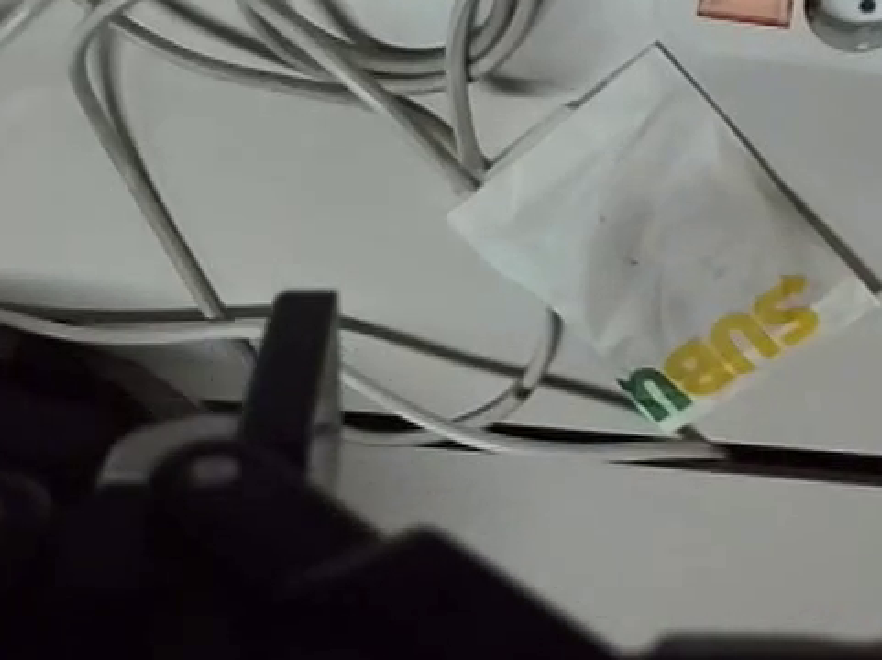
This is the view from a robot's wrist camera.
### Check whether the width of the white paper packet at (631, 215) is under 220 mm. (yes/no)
Yes

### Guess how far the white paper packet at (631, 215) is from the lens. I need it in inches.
I'd estimate 23 in.

